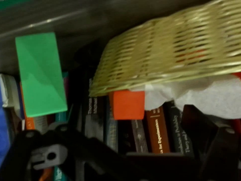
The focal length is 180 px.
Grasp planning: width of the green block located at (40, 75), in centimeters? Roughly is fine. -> Approximately 4 cm.
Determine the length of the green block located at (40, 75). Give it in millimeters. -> It's 75 mm long.
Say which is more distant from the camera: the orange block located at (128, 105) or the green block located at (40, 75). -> The orange block, it's more distant.
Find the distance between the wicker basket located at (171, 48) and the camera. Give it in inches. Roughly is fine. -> Estimated at 6 in.
